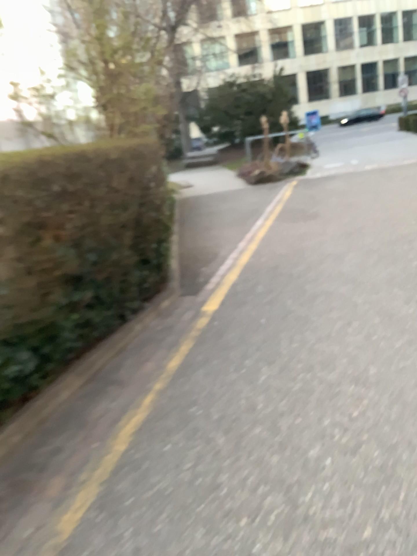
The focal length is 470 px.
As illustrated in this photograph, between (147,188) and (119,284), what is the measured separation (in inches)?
36.9

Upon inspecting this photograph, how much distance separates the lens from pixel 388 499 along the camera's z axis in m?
1.76

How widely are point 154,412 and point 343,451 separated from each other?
3.48ft

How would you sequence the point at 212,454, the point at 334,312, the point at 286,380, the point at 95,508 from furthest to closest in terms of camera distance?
the point at 334,312 → the point at 286,380 → the point at 212,454 → the point at 95,508

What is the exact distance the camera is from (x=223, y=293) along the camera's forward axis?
4453 mm

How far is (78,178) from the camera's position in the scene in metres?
3.04

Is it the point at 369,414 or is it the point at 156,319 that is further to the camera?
the point at 156,319

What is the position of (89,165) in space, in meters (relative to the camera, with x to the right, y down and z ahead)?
(-0.80, -0.72, 3.15)

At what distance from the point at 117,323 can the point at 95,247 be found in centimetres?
71

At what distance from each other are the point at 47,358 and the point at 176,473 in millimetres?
1227

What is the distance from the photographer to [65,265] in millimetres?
3096

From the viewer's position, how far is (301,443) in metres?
2.15

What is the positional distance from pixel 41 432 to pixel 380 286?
110 inches

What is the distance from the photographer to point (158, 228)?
14.6 feet

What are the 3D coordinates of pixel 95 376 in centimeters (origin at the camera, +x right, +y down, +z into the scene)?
(-76, 70, 317)

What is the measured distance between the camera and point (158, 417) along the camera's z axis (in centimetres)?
257

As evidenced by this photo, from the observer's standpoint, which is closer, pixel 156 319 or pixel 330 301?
pixel 330 301

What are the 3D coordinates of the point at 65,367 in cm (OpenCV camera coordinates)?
(-95, 64, 313)

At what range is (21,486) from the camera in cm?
219

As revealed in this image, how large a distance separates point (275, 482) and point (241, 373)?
990mm

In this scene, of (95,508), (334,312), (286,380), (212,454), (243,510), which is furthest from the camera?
(334,312)

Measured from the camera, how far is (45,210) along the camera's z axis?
108 inches

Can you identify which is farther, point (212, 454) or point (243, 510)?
point (212, 454)
